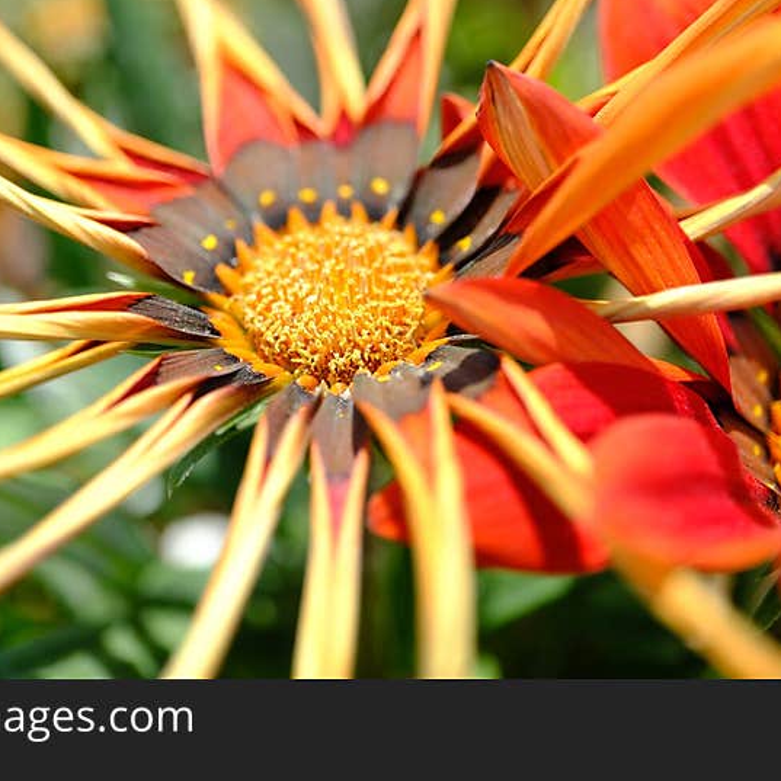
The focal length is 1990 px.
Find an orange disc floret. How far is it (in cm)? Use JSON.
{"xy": [332, 298], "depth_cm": 16.2}
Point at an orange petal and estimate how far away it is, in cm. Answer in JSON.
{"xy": [703, 103], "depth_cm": 12.4}
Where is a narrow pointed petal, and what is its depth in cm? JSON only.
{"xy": [22, 549], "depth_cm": 13.2}
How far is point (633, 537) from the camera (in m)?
0.121
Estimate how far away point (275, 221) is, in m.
0.178
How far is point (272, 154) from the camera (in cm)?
18.1
